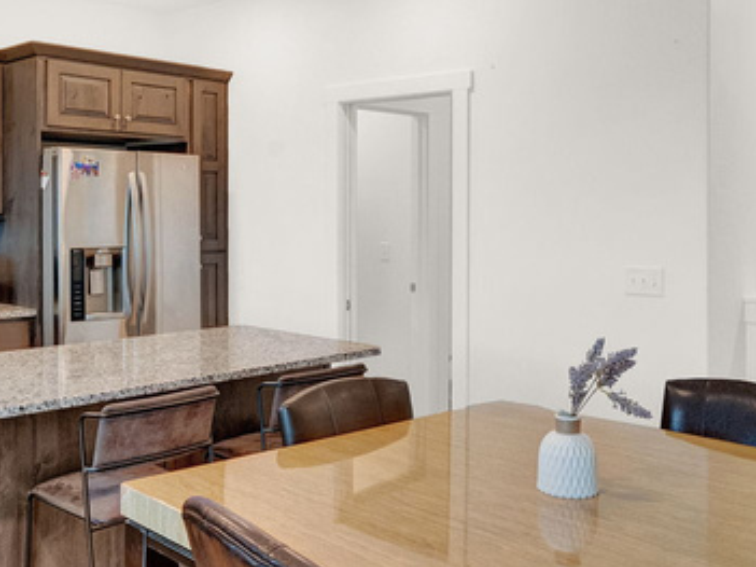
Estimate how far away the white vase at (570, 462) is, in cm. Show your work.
Opposite edges: (567, 412), (567, 500)
Real span ~ 15.5 cm
Apparent span = 500 - 412 = 88 px
Focal length ~ 910 px
Depth = focal length * real span / apparent span = 910 * 15.5 / 88 = 160.3 cm
